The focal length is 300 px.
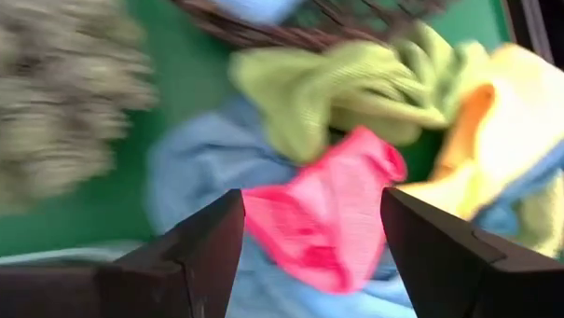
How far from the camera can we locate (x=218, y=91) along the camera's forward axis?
266 mm

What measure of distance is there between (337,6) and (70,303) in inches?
12.72

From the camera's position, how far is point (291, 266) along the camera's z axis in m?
0.212

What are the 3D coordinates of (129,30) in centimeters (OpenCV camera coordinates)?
(-9.0, -7.6, 17.7)

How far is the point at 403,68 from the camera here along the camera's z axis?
0.204 meters

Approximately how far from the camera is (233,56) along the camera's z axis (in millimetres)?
273

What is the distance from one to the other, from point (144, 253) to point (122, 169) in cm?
20.4

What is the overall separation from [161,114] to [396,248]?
0.218 m

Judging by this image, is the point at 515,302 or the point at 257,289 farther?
the point at 257,289

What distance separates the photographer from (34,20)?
0.441 feet

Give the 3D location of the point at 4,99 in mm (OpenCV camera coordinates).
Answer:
(-120, -26, 130)

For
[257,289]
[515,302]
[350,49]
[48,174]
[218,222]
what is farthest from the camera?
[257,289]

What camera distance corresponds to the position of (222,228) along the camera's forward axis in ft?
0.259

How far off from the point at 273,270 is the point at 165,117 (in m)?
0.151

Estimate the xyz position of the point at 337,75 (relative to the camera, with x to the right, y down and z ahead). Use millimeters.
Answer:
(34, -52, 187)

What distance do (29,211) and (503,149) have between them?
0.368 m

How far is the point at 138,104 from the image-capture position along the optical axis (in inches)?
7.68

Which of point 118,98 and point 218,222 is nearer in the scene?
point 218,222

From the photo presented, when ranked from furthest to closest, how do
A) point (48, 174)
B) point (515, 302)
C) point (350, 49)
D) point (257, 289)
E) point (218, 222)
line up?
point (257, 289), point (350, 49), point (48, 174), point (218, 222), point (515, 302)

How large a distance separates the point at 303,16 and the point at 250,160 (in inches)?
5.98

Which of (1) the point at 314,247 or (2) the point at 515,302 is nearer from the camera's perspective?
(2) the point at 515,302

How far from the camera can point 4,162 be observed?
0.141m

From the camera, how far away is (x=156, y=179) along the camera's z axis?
232mm
